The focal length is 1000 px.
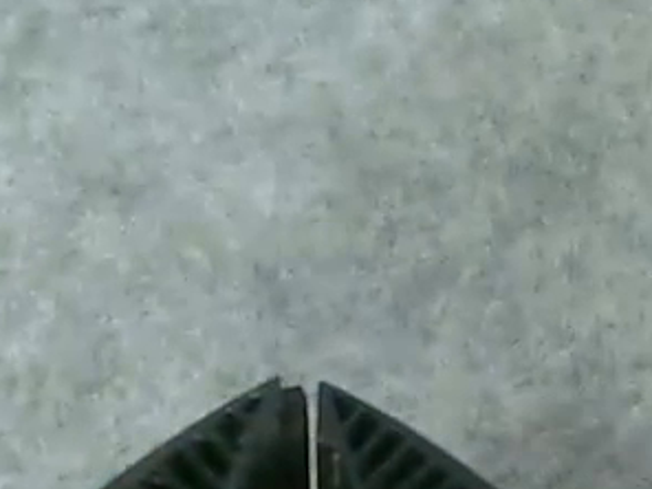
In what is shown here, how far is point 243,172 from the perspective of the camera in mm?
171

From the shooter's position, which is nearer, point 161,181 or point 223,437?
point 223,437

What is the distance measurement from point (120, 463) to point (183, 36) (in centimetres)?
7.3

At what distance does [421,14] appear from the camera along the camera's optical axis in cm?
17.7

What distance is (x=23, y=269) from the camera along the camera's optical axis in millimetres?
167

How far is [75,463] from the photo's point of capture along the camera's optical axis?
0.532 feet

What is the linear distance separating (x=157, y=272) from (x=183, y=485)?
0.206 feet

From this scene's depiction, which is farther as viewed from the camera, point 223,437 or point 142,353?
point 142,353

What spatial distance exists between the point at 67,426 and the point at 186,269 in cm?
3.2

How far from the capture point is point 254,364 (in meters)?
0.166

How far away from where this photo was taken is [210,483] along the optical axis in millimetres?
111

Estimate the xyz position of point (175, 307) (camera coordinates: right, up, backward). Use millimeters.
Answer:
(-25, -10, -167)

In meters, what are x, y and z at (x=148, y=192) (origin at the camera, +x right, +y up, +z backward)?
(-0.030, 0.009, -0.170)

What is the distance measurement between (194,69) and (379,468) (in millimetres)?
86

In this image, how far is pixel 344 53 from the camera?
17.5cm

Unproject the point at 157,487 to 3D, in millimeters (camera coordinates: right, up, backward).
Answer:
(-18, -26, -109)

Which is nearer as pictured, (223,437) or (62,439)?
(223,437)

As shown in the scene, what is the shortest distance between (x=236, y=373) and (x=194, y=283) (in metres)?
0.017

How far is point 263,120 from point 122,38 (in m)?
0.028

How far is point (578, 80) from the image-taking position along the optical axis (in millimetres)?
176

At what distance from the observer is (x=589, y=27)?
0.178 metres
